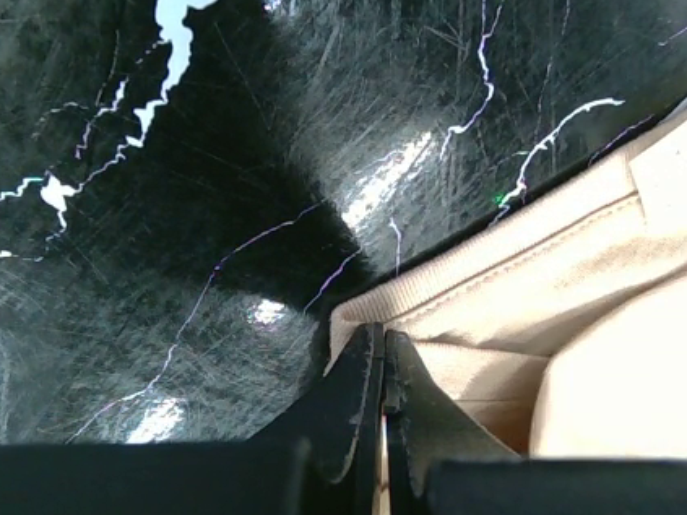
The camera sees the spot at pixel (143, 244) at a depth of 12.1 centimetres.
Relative to the camera, the spot at pixel (574, 333) sits at a depth of 17.4 centimetres.
Along the camera's viewing axis, the spot at pixel (436, 2) is 10.9 centimetres out.
Seen from the camera, the spot at pixel (512, 413) lies at a depth of 18.3 centimetres.
The estimated depth of the spot at pixel (414, 95) from the camera is 11.9 centimetres.
